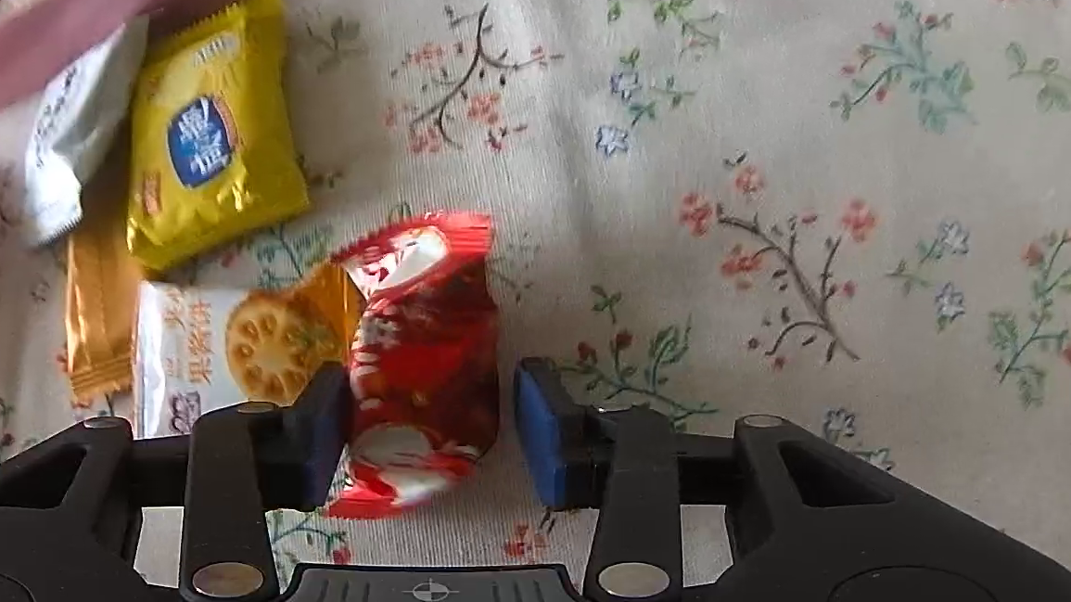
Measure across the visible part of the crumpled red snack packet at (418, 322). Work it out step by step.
Real span ≈ 5.7 cm
Edge pixels: (412, 507), (422, 216)
Span in pixels = √((422 - 412)² + (507 - 216)²) = 291 px
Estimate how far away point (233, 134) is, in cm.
19.3
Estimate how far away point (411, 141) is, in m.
0.202
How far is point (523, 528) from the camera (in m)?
0.148
